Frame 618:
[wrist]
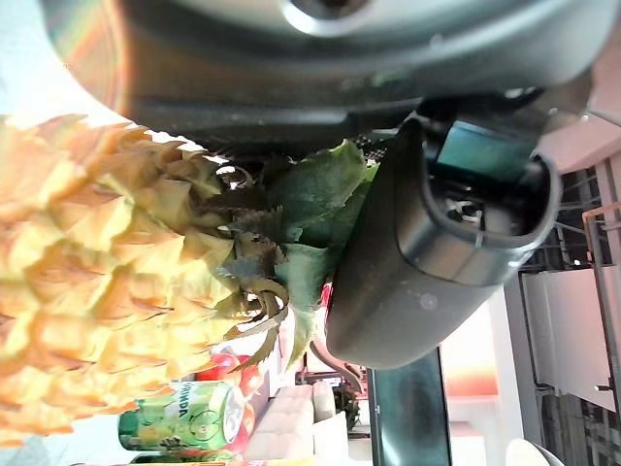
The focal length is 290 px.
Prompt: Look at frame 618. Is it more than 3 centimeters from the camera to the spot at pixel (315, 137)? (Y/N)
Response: Y

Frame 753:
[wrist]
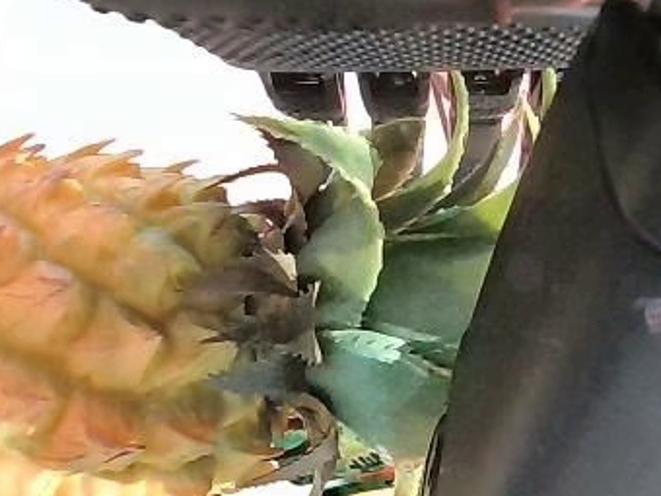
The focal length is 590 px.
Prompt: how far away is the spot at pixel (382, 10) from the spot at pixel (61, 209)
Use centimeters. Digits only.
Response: 8.1

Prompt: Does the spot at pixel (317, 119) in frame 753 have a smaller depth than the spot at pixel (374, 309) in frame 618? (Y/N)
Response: N

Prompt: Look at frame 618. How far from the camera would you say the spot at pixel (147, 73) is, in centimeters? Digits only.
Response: 4.8

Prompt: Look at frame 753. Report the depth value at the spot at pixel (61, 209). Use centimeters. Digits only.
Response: 12.2

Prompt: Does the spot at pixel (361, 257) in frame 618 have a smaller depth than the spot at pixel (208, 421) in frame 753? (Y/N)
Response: Y

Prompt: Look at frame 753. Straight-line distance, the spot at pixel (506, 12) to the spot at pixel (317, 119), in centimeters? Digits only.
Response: 5.6

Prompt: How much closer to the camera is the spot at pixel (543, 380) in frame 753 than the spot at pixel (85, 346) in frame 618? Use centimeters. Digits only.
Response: 2.0

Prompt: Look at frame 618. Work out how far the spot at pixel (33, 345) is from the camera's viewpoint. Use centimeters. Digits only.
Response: 7.7

